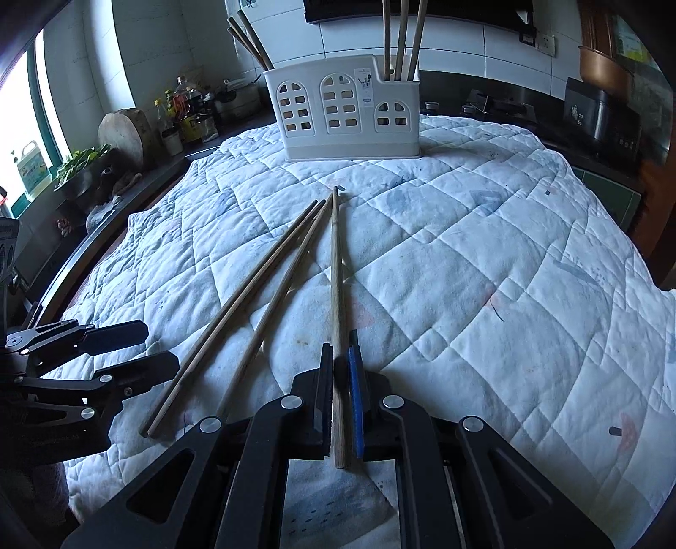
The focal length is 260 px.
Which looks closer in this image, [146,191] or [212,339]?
[212,339]

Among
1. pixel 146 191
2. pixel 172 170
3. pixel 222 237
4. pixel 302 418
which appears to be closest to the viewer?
pixel 302 418

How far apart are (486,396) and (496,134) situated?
493mm

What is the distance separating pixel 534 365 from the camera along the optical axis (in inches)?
4.42

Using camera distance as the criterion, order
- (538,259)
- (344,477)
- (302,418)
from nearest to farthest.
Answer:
(302,418) < (344,477) < (538,259)

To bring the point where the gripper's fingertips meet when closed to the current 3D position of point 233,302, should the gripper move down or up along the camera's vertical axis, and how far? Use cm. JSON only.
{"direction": "up", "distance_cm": 2.6}

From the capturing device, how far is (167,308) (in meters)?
0.18

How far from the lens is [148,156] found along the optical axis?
642mm

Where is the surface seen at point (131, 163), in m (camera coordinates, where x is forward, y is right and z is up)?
(0.636, -0.742, 0.449)

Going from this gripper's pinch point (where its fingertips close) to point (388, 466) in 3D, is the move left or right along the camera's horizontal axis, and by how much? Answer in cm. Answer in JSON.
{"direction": "right", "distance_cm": 2.3}

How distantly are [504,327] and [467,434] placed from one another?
98 millimetres

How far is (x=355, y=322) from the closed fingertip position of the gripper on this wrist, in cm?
2.9

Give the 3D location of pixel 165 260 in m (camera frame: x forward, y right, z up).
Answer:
(0.229, -0.180, 0.028)

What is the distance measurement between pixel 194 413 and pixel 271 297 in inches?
3.63

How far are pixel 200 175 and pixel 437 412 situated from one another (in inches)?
19.47

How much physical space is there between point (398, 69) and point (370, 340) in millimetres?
289

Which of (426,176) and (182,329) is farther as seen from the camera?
(426,176)

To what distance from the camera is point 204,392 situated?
0.13 meters

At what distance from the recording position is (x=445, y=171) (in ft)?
0.88

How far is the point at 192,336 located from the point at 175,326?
2.2 centimetres

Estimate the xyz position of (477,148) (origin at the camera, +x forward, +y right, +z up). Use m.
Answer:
(0.317, 0.217, 0.216)

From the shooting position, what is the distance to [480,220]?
0.658 feet

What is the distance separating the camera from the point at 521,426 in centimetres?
9.3

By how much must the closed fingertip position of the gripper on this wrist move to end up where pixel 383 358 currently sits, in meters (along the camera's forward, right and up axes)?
(0.005, 0.024, -0.001)

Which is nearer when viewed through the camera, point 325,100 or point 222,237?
point 222,237

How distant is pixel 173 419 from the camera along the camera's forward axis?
12.0 centimetres

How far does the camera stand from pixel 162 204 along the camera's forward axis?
0.35m
